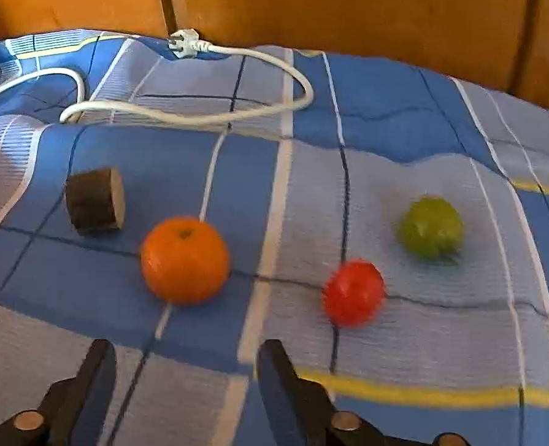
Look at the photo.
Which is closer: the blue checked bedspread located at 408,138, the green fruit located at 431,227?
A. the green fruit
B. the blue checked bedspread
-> A.
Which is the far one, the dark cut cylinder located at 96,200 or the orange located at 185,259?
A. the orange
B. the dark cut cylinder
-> B.
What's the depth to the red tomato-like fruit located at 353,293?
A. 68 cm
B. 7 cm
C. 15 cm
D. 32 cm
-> C.
